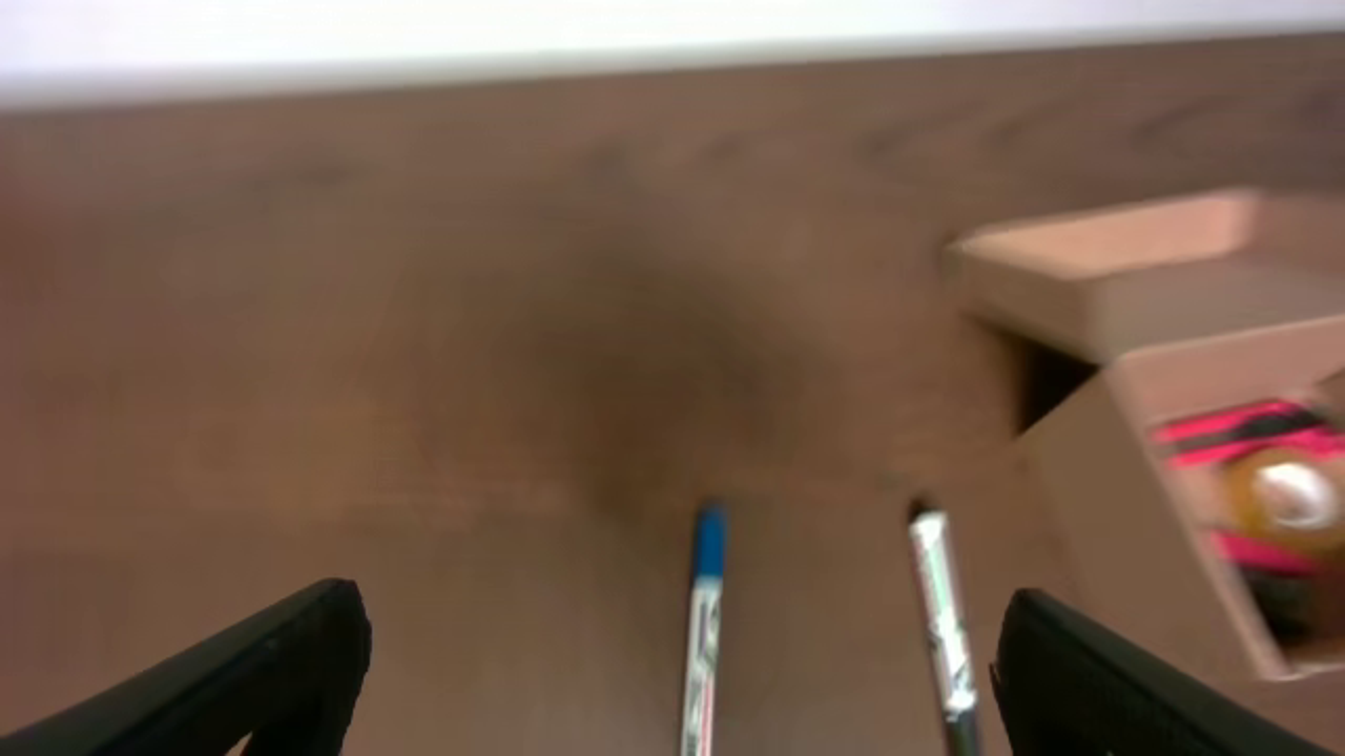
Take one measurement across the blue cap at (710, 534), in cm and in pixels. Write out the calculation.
True size ≈ 3.9 cm
Edge pixels: (707, 577), (713, 506)
Size in the image = √((713 - 707)² + (577 - 506)²) = 71 px
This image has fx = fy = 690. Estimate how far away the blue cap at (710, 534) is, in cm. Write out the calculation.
Depth = focal length · true size / size in the image = 690 · 3.9 / 71 = 37.9 cm
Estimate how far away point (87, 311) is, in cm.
44.2
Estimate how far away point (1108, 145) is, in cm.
49.0
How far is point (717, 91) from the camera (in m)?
0.514
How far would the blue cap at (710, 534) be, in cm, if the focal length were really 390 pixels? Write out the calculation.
Depth = focal length · true size / size in the image = 390 · 3.9 / 71 = 21.4 cm
